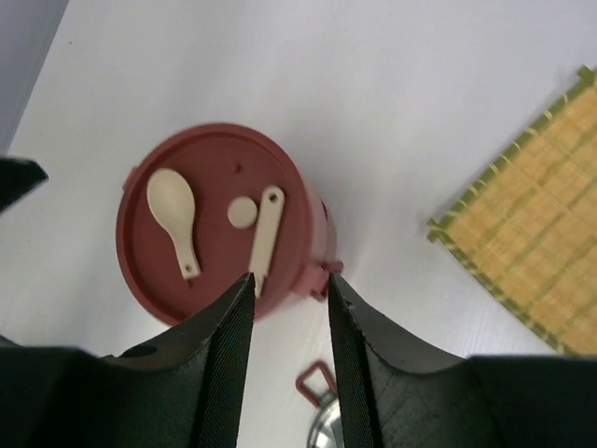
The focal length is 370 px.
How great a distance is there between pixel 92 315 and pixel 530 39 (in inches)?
23.01

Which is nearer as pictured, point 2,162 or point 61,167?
point 2,162

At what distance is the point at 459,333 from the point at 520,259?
0.302ft

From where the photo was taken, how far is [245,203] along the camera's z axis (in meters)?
0.244

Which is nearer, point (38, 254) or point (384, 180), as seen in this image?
point (384, 180)

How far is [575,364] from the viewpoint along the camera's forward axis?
0.033 m

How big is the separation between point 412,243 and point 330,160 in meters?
0.126

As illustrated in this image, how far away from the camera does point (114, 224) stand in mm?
459

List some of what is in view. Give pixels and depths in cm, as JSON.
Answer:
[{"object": "flat red lid", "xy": [210, 219], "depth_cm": 25.5}]

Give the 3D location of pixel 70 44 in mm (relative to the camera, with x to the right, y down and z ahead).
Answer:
(-322, -258, 510)

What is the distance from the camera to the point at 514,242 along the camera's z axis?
34.8cm

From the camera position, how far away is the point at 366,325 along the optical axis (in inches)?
3.57

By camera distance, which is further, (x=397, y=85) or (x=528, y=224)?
(x=397, y=85)

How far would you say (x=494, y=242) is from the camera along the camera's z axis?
0.350 meters

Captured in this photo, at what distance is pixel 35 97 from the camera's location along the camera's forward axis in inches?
20.19

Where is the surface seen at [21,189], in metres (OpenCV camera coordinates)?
(-0.147, -0.020, 0.192)

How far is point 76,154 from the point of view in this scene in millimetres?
485

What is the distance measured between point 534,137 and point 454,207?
0.103 metres
